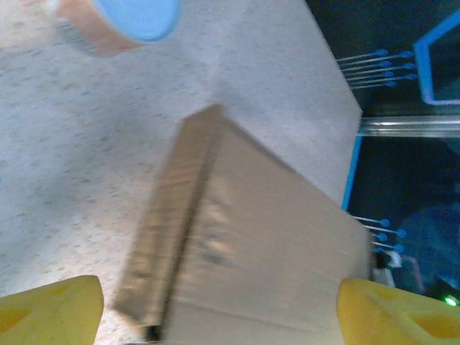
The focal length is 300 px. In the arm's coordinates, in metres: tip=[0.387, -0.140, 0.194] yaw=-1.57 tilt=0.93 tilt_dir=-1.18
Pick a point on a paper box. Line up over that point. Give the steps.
Paper box: at (261, 245)
Going straight down, the gripper lands at: (15, 205)
Offset right in the image ≈ 0.129 m
Offset up in the image ≈ -0.037 m
Image right, in the arm's axes = (cos(yaw), sin(yaw)) = (cos(-1.57), sin(-1.57)) = (0.001, -1.000)
Image up, in the arm's axes = (-sin(yaw), cos(yaw)) = (1.000, 0.001)
Move = offset right · image right + offset up · image up = 0.129 · (0.001, -1.000) + (-0.037) · (1.000, 0.001) = (-0.037, -0.129) m
Goal = tip + move = (0.387, -0.140) + (-0.037, -0.129) = (0.350, -0.269) m
Length of the move = √((-0.037)² + (-0.129)²) = 0.134 m
Lined up before moving (within 0.02 m)? 0.134 ≥ 0.02, so no
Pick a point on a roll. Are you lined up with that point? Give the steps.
Roll: at (116, 24)
Going straight down, the gripper lands at: (15, 205)
Offset right in the image ≈ 0.047 m
Offset up in the image ≈ 0.118 m
Image right, in the arm's axes = (cos(yaw), sin(yaw)) = (cos(-1.57), sin(-1.57)) = (0.001, -1.000)
Image up, in the arm's axes = (-sin(yaw), cos(yaw)) = (1.000, 0.001)
Move = offset right · image right + offset up · image up = 0.047 · (0.001, -1.000) + 0.118 · (1.000, 0.001) = (0.118, -0.047) m
Goal = tip + move = (0.387, -0.140) + (0.118, -0.047) = (0.505, -0.187) m
Length of the move = √(0.118² + (-0.047)²) = 0.127 m
Lined up (within 0.02 m)? 0.127 ≥ 0.02, so no
